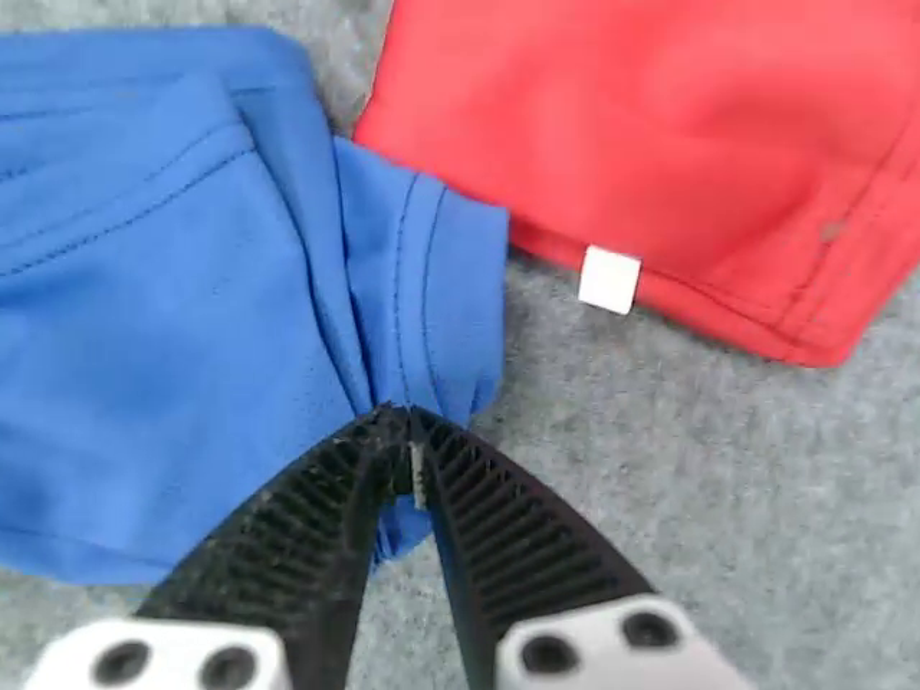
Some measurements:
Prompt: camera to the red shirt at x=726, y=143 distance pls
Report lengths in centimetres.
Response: 16.5 cm

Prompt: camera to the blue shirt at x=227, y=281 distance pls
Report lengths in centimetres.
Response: 14.3 cm

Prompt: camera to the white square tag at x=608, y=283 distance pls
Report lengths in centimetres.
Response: 17.1 cm

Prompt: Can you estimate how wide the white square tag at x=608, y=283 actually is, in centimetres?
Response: 1.5 cm

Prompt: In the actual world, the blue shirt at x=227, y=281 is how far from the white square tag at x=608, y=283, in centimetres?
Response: 9.4 cm

